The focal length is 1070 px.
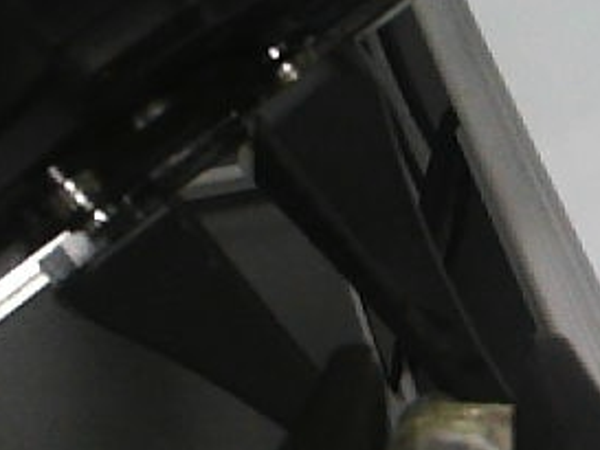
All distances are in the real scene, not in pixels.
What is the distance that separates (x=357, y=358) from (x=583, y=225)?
221 mm

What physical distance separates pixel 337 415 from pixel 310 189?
0.077 m

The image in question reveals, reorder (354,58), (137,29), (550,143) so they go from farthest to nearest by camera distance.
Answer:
(550,143) > (354,58) > (137,29)

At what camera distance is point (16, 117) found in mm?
162

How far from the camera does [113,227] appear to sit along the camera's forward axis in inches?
6.34

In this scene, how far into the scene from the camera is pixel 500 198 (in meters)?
0.337

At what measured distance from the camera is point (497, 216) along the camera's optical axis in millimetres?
339

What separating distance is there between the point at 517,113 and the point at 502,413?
9.64 inches

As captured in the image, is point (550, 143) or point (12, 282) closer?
point (12, 282)

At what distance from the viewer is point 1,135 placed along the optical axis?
0.163m

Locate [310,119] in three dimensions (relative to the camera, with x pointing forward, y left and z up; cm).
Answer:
(16.9, -0.2, 1.7)

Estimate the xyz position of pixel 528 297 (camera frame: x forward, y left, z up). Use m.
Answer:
(0.326, -0.070, -0.023)

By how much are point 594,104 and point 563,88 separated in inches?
0.54

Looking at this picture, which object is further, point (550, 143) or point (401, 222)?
point (550, 143)

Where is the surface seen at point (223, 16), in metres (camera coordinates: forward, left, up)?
(0.157, 0.011, 0.030)

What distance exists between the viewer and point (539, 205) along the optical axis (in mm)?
329

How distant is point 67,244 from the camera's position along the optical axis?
16.0cm

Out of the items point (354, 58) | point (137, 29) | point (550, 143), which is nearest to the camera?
point (137, 29)

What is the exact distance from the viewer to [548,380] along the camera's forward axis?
0.329ft

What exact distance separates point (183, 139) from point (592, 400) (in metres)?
0.085

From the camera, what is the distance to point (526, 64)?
34.7cm

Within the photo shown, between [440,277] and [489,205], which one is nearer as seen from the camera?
[440,277]

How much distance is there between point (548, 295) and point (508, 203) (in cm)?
3.4
